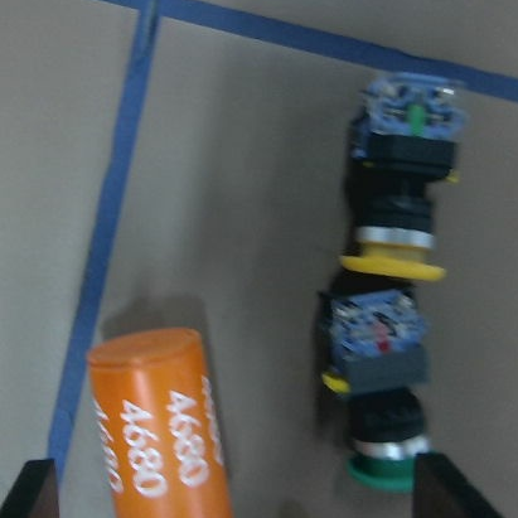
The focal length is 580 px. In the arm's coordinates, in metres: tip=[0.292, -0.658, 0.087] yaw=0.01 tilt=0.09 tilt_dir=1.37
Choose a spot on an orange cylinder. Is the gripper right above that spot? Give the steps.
Orange cylinder: pixel (151, 390)
Where the gripper would land: (215, 402)
Offset right in the image ≈ -0.024 m
Offset up in the image ≈ 0.009 m
Image right, in the arm's axes = (cos(yaw), sin(yaw)) = (cos(0.01), sin(0.01)) = (1.000, 0.010)
Image up, in the arm's axes = (-sin(yaw), cos(yaw)) = (-0.010, 1.000)
Move = offset right × image right + offset up × image up = -0.024 × (1.000, 0.010) + 0.009 × (-0.010, 1.000) = (-0.024, 0.009) m
Goal = tip + move = (0.292, -0.658) + (-0.024, 0.009) = (0.268, -0.649) m
Length of the move = √((-0.024)² + 0.009²) = 0.026 m
Lined up (within 0.02 m)? 0.026 ≥ 0.02, so no
